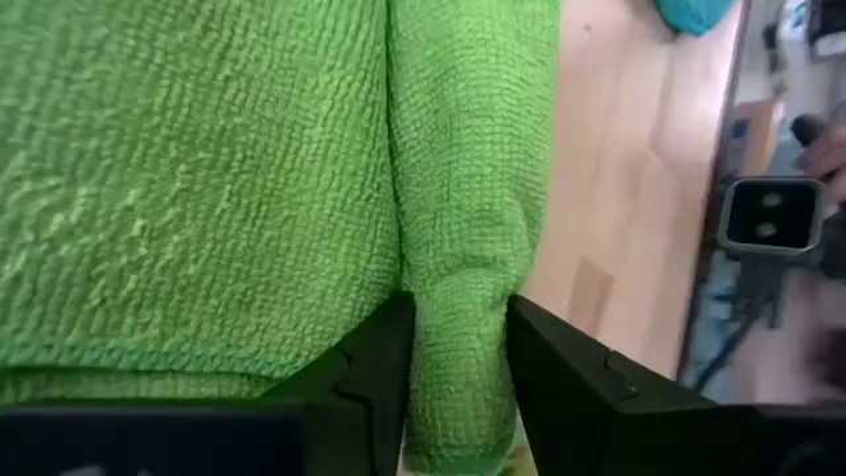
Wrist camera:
pre-approach end effector alignment for the towel @ (274,154)	Left 1.6 inches; up 1.7 inches.
the towel @ (274,154) camera distance	3.5 inches.
